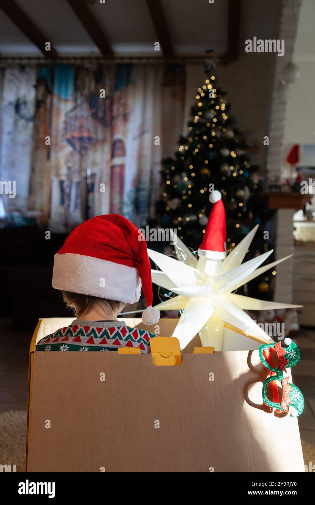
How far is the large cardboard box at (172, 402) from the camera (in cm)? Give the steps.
Edge pixels: (27, 421), (298, 421)
Physical size ≈ 37.6 cm
Apparent size = 298 - 27 = 271 px
Focal length ≈ 430 px
Depth = focal length × physical size / apparent size = 430 × 37.6 / 271 = 59.7 cm
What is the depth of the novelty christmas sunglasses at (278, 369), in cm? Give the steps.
Edge pixels: (285, 339), (292, 417)
Physical size ≈ 11.0 cm
Apparent size = √((292 - 285)² + (417 - 339)²) = 78 px
Depth = focal length × physical size / apparent size = 430 × 11.0 / 78 = 60.6 cm
